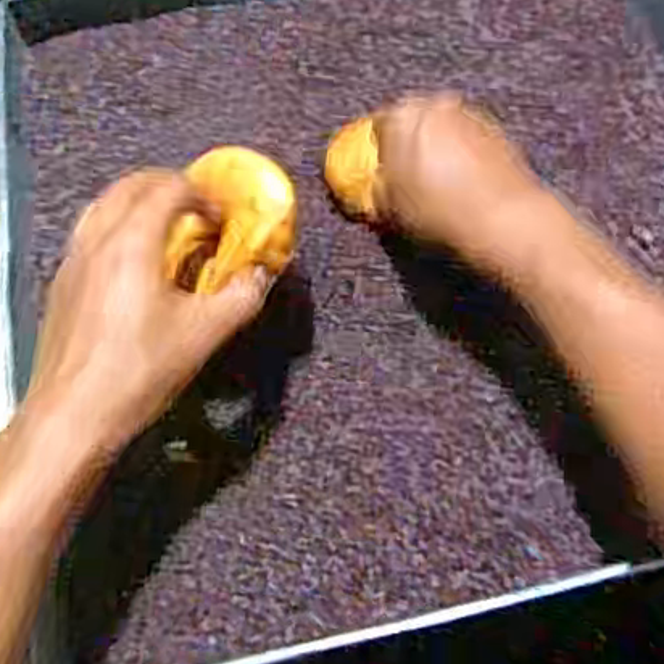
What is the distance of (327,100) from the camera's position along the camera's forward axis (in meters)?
0.655

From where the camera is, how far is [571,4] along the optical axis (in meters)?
0.696

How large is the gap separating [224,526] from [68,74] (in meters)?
0.333

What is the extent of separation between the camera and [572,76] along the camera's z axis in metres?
0.659

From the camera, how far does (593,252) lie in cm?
44.0

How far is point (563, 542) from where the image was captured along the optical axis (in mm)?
499

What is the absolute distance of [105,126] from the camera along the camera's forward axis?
0.639m

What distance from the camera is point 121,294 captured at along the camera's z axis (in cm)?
44.2

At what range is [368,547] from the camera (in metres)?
0.519

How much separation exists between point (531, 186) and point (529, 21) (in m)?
0.272

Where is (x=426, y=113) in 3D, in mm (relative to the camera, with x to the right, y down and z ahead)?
(51, -118, 511)

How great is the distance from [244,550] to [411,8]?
40.2 centimetres

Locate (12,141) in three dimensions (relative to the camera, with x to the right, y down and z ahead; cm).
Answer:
(-20.4, -12.2, 61.3)

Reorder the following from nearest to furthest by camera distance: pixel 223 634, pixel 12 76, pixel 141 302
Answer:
pixel 141 302 → pixel 223 634 → pixel 12 76

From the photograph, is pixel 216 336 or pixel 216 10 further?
pixel 216 10

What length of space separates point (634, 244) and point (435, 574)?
0.228m

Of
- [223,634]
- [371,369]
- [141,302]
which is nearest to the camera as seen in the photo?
[141,302]

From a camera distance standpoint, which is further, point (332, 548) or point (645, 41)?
point (645, 41)

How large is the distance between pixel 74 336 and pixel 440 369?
0.693 ft

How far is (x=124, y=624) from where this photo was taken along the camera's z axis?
503mm

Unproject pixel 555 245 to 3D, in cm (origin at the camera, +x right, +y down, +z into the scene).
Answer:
(10.2, -4.0, 44.0)

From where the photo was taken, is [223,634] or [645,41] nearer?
[223,634]

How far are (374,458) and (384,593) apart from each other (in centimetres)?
7.1
